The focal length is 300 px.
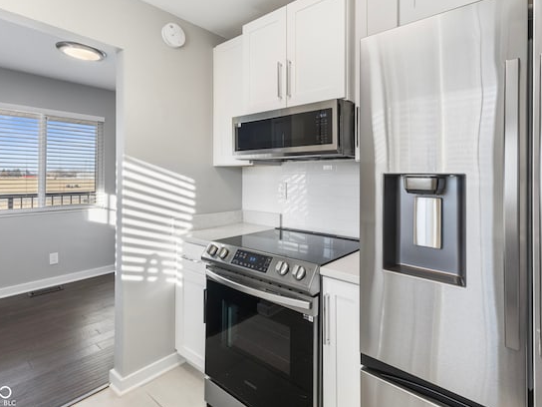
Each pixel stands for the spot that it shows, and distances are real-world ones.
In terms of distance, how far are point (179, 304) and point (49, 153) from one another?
306 centimetres

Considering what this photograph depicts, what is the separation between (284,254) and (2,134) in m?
3.85

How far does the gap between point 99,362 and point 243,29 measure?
8.47ft

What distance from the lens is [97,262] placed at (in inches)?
170

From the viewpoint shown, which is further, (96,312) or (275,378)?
(96,312)

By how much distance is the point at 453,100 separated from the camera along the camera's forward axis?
83cm

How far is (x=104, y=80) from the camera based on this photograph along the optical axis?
3886 millimetres

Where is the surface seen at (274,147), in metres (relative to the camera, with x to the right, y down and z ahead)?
(0.02, -0.34, 1.81)

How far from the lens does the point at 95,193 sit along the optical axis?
14.3 ft

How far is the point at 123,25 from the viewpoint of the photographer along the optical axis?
1950mm

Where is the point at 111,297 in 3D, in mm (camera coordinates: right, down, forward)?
(-1787, 1058, 3541)

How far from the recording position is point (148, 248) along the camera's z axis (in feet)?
6.97

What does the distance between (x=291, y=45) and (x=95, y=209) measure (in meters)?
3.69

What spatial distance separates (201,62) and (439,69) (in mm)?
1965

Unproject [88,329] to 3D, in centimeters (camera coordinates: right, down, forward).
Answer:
(-162, 112, 282)

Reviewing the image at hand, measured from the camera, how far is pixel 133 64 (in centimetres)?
200

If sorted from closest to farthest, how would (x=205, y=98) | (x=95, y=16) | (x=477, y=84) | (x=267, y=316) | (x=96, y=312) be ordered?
1. (x=477, y=84)
2. (x=267, y=316)
3. (x=95, y=16)
4. (x=205, y=98)
5. (x=96, y=312)

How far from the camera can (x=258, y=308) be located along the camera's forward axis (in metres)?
1.59

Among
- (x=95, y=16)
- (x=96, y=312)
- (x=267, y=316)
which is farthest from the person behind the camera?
(x=96, y=312)

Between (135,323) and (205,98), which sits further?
(205,98)

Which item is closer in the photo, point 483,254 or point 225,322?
point 483,254

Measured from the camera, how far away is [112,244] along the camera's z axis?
444 centimetres

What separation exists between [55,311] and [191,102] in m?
2.56
